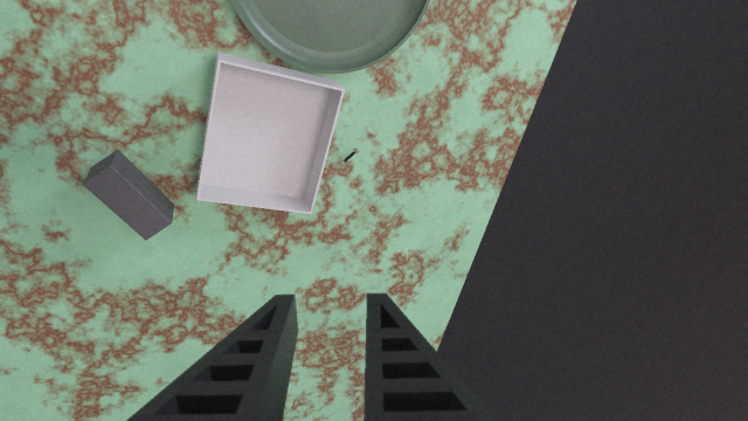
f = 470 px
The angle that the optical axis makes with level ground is 56 deg.
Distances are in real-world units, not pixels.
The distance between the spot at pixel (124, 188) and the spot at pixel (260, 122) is 14 centimetres.
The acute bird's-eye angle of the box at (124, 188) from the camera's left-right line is 61 deg.
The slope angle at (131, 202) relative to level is 0 deg.
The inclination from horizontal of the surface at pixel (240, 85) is 0 deg.
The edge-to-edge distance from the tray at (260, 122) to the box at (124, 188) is 3 centimetres.
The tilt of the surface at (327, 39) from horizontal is 0 deg.
